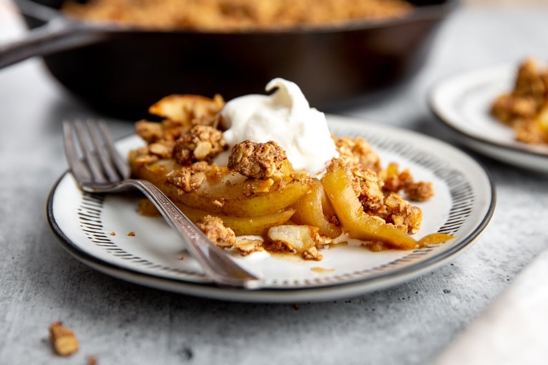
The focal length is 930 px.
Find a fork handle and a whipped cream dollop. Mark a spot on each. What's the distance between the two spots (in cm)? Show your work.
Fork handle: at (196, 240), depth ≈ 36.5 cm
Whipped cream dollop: at (280, 126), depth ≈ 41.3 cm
Offset in the image plane ≈ 5.8 cm
Depth offset = 41.3 − 36.5 = 4.8 cm
Straight-line distance = √(offset in the image plane² + depth offset²) = √(5.8² + 4.8²) = 7.5 cm
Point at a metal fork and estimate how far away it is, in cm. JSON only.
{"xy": [117, 180], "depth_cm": 44.7}
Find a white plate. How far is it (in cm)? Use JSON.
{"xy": [281, 273], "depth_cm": 37.3}
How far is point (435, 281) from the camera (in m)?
0.396
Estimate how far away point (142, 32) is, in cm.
53.4
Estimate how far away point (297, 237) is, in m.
0.394
